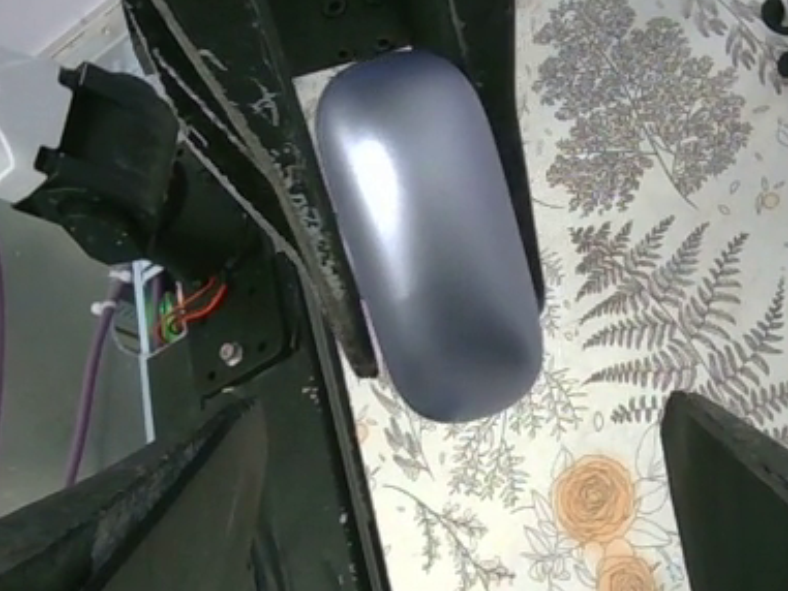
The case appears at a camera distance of 5 inches.
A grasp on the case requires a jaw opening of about 1 inch.
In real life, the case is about 2 inches long.
